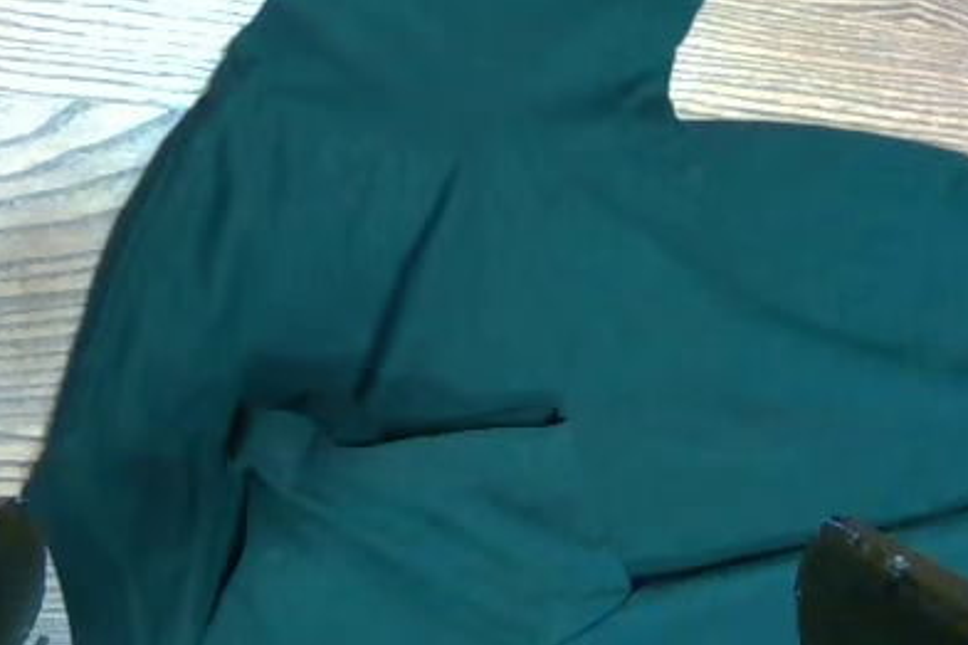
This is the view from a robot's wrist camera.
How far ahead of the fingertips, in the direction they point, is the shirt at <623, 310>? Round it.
~9 inches
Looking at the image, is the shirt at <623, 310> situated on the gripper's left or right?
right
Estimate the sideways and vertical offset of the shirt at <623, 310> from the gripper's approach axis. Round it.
right 3 inches; down 4 inches
